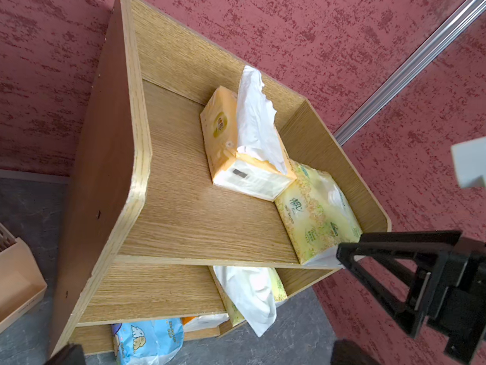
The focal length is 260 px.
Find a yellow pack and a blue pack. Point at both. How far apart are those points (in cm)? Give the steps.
Yellow pack: at (241, 173), depth ≈ 29.3 cm
Blue pack: at (148, 343), depth ≈ 42.0 cm
Difference in the image plane ≈ 27.5 cm
Depth difference = 42.0 − 29.3 = 12.7 cm
Distance = √(difference in the image plane² + depth difference²) = √(27.5² + 12.7²) = 30.3 cm
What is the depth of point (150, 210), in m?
0.230
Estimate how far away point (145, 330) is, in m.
0.424
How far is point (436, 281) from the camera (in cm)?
17.4
